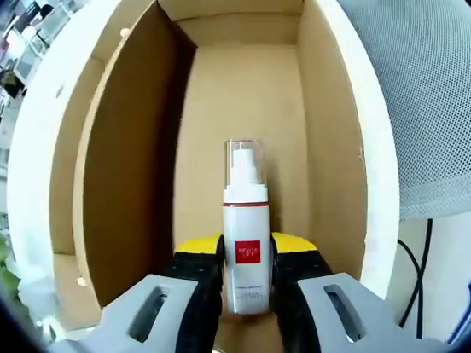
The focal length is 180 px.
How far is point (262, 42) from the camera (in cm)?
19.0
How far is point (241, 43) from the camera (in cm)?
19.2
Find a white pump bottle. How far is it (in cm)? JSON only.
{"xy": [246, 242], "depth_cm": 9.8}
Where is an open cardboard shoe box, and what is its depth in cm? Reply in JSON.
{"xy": [130, 148], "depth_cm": 12.0}
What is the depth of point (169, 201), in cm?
15.6
